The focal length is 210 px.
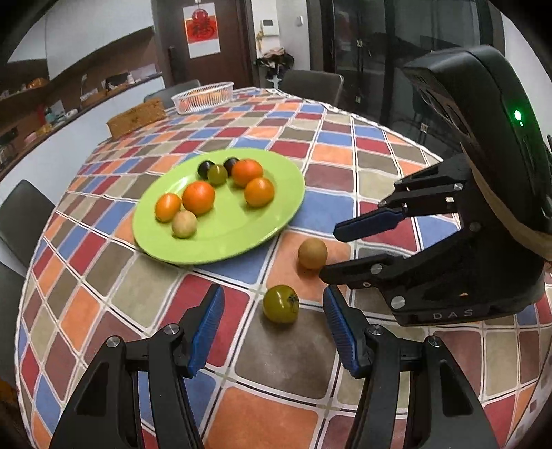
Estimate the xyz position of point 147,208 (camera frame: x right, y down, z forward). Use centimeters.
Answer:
(-16.5, -3.5, 24.0)

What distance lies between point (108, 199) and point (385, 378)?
447mm

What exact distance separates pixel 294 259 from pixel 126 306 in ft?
0.57

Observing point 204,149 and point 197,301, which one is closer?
point 197,301

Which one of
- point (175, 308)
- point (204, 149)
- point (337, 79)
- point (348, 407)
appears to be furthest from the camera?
point (337, 79)

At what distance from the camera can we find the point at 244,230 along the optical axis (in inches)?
7.97

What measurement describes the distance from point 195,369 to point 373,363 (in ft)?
0.22

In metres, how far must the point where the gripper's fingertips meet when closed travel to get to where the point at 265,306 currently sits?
0.02

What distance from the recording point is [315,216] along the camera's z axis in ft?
0.76

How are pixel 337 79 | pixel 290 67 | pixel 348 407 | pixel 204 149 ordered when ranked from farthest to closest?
pixel 290 67
pixel 337 79
pixel 204 149
pixel 348 407

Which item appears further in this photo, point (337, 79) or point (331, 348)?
point (337, 79)

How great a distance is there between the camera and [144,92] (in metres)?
1.23

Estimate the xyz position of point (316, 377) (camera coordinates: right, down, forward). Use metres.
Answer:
(0.030, 0.099, 0.122)

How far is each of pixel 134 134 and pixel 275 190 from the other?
73.6 centimetres

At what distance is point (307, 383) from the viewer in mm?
120

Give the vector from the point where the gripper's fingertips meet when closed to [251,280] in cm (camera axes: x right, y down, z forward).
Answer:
(-1.9, 0.5, 5.1)

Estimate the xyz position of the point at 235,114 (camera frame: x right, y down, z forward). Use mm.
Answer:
(-113, -359, 551)

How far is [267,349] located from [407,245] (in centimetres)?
17.2

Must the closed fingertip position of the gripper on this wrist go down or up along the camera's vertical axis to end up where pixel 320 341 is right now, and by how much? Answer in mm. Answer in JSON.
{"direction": "down", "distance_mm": 44}

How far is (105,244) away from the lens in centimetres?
22.8

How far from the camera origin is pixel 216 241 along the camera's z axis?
0.20 meters

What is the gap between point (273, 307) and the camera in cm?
14.1

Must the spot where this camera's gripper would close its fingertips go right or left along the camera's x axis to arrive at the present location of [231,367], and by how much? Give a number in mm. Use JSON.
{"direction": "left", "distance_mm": 31}

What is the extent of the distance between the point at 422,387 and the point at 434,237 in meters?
0.21

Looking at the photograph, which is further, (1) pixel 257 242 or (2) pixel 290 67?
(2) pixel 290 67

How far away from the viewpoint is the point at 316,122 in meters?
0.45

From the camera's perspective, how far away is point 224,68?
1.73 meters
